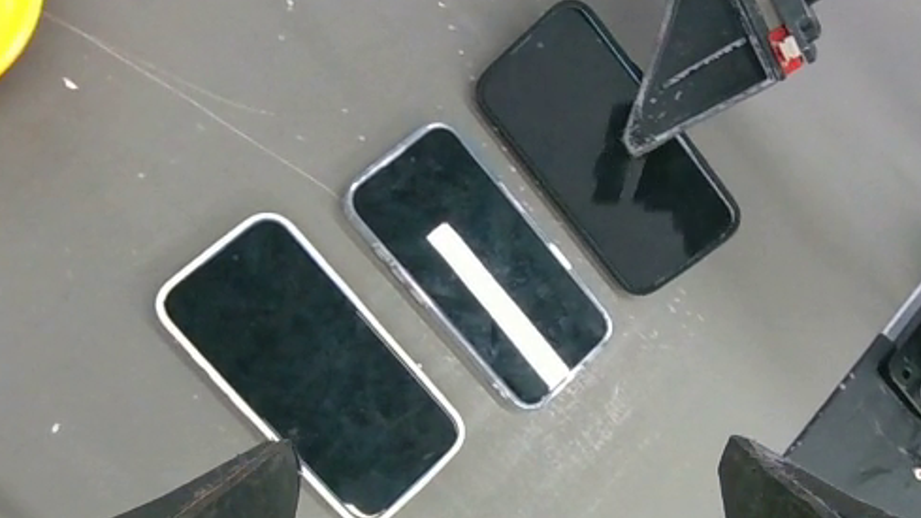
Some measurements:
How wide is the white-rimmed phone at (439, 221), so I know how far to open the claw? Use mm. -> Around 74 mm
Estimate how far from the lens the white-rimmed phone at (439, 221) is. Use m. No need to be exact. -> Around 0.38 m
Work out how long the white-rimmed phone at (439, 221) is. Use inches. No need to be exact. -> Around 6 in
